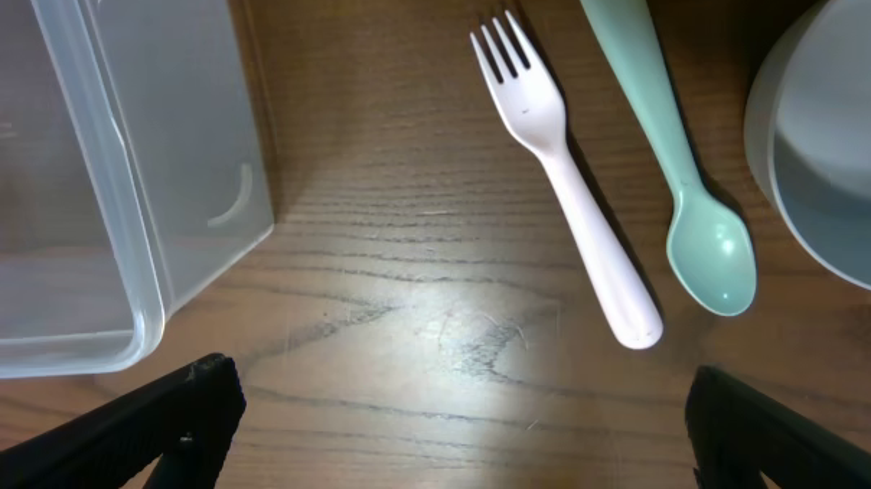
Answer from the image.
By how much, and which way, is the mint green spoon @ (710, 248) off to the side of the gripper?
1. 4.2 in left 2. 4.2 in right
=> 2
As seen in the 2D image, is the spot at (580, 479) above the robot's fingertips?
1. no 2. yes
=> 1
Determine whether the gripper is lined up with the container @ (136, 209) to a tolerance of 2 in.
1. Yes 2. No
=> 2
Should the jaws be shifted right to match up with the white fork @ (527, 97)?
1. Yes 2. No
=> 1
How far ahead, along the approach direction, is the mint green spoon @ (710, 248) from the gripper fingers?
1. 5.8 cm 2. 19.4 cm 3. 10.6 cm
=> 3
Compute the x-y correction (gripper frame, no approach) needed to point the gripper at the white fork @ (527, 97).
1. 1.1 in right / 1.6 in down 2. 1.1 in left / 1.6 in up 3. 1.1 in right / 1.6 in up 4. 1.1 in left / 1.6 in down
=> 3
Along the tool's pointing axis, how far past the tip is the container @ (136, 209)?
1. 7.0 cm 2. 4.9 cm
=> 2
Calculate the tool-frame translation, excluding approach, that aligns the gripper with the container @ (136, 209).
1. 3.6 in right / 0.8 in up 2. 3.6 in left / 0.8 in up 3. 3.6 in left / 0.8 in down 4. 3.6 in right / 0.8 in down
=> 2
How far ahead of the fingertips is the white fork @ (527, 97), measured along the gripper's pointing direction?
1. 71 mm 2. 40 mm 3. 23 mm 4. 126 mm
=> 4
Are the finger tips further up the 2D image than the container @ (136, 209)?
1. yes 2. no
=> 2
